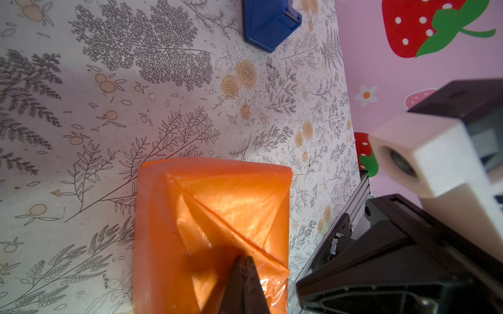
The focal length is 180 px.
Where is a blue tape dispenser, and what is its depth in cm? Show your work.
Pixel: (269, 24)
Edge pixels: (244, 26), (299, 26)
Apparent size = 299 − 244 = 55 px
Physical size ≈ 7.8 cm
Depth = focal length × physical size ÷ apparent size = 180 × 7.8 ÷ 55 = 25.5 cm
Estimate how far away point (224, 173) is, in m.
0.091
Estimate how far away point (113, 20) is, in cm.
16.5
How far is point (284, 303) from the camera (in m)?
0.114
